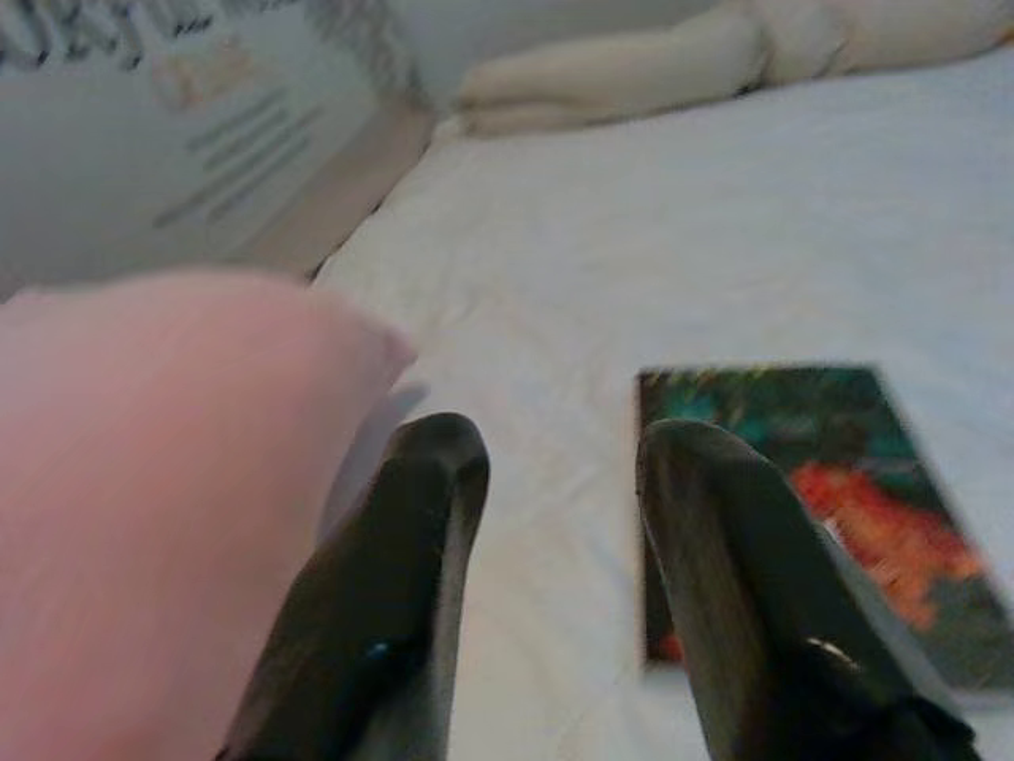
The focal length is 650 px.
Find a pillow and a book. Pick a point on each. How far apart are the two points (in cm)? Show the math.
Pillow: pixel (705, 59), depth ≈ 99.9 cm
Book: pixel (826, 424), depth ≈ 37.2 cm
Offset in the image plane ≈ 53.1 cm
Depth offset = 99.9 − 37.2 = 62.7 cm
Distance = √(offset in the image plane² + depth offset²) = √(53.1² + 62.7²) = 82.2 cm
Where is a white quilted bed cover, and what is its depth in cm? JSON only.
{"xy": [826, 221], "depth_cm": 61.4}
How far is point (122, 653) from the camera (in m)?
0.202
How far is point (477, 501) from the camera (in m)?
0.095
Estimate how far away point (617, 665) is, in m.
0.280
